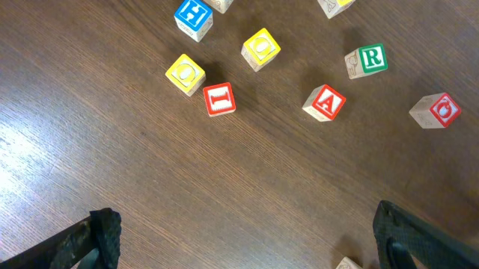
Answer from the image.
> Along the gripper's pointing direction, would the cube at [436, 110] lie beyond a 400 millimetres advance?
No.
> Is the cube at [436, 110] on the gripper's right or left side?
Right.
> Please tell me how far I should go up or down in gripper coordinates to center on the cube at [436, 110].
25 millimetres down.
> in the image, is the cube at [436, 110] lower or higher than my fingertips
Higher.
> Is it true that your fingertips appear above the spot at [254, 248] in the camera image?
Yes.
